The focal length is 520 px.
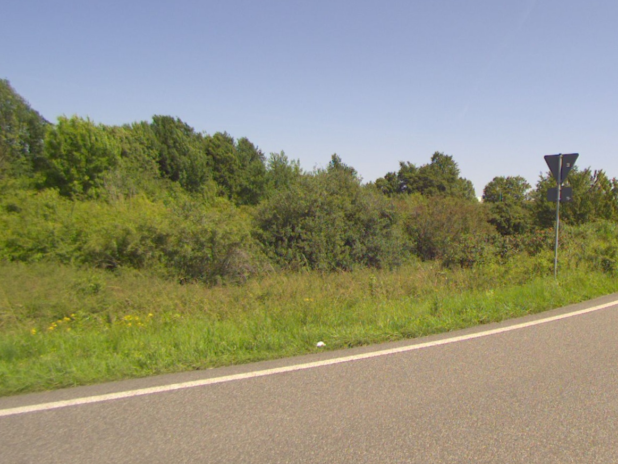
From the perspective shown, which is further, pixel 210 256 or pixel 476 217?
pixel 476 217

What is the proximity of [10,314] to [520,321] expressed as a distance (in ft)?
26.4

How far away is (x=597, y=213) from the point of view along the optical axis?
34.3 m

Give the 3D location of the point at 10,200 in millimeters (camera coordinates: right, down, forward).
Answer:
(-15181, -1586, 29096)

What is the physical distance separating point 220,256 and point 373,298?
834 centimetres

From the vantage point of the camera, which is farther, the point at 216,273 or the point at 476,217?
the point at 476,217

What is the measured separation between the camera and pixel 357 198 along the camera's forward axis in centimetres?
2313

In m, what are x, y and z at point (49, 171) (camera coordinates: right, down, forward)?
(-26.47, -6.10, 57.65)

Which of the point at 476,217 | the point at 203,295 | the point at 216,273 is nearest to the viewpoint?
the point at 203,295

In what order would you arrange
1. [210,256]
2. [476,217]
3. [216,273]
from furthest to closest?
1. [476,217]
2. [210,256]
3. [216,273]

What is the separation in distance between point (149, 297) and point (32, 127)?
214ft

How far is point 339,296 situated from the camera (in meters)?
9.85

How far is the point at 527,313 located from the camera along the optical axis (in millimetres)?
8360

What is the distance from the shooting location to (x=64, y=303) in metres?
8.94

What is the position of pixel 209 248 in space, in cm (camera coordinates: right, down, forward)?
(-305, 49, 1697)

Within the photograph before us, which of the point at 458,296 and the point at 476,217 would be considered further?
the point at 476,217

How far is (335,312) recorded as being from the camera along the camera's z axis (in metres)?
9.02

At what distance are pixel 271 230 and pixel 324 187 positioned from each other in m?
3.65

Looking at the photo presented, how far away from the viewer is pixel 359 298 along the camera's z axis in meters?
9.45

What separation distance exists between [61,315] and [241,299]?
9.30 feet

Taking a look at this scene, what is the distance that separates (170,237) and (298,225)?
485cm

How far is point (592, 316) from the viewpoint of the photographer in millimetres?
7886

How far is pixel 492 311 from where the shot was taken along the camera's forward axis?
826 cm
